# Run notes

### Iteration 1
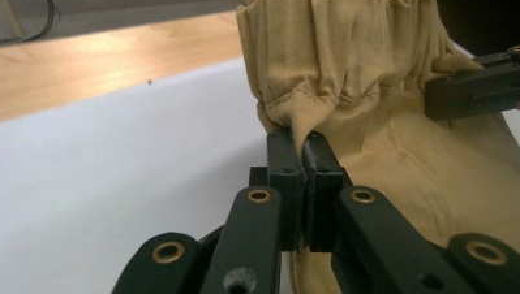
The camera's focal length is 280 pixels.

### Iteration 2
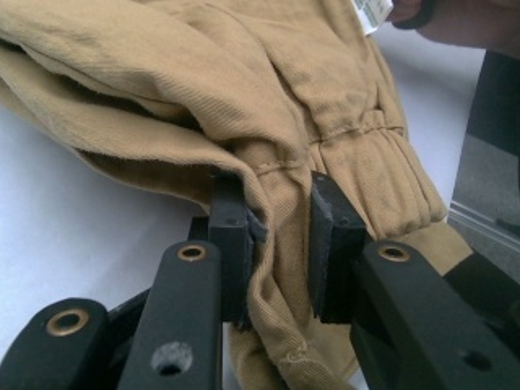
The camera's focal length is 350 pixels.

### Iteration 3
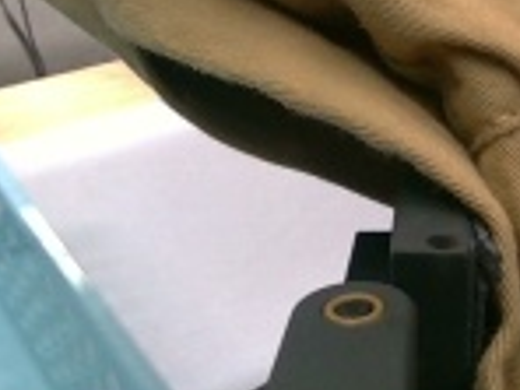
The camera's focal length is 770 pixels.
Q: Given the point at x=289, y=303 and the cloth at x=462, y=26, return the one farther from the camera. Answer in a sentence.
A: Comparing the point at x=289, y=303 with the cloth at x=462, y=26, the object at greater depth is the point at x=289, y=303.
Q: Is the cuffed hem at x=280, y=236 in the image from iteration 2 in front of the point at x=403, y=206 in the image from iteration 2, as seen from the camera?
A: Yes.
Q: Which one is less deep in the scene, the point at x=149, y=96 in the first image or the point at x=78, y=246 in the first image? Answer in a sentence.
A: Of the point at x=149, y=96 in the first image and the point at x=78, y=246 in the first image, the one in front from the camera's view is the point at x=78, y=246 in the first image.
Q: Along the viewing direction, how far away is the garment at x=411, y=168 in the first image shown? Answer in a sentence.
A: Seen from the camera, the garment at x=411, y=168 in the first image shown lies at a depth of 13.0 centimetres.
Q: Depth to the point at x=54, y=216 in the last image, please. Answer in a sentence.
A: The camera sees the point at x=54, y=216 in the last image at a depth of 38.6 centimetres.
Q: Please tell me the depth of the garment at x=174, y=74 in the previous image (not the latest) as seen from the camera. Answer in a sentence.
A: The scene depth at the garment at x=174, y=74 in the previous image (not the latest) is 9.1 centimetres.
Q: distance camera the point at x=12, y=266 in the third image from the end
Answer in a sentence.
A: The point at x=12, y=266 in the third image from the end has a depth from the camera of 12.8 centimetres.
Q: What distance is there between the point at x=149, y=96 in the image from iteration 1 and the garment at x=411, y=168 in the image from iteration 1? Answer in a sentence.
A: The garment at x=411, y=168 in the image from iteration 1 lies at a distance from the point at x=149, y=96 in the image from iteration 1 of about 17.6 centimetres.
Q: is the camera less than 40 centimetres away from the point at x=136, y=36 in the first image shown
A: Yes.
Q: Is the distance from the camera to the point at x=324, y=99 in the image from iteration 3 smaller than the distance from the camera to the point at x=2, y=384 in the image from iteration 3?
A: Yes.
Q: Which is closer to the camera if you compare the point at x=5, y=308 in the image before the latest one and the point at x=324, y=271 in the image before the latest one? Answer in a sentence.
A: Depth-wise, of the point at x=5, y=308 in the image before the latest one and the point at x=324, y=271 in the image before the latest one, the nearer is the point at x=324, y=271 in the image before the latest one.
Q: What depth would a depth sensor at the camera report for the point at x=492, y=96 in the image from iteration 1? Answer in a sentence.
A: From where the picture was taken, the point at x=492, y=96 in the image from iteration 1 is about 12.7 centimetres away.
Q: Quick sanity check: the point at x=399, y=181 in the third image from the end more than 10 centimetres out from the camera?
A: Yes.
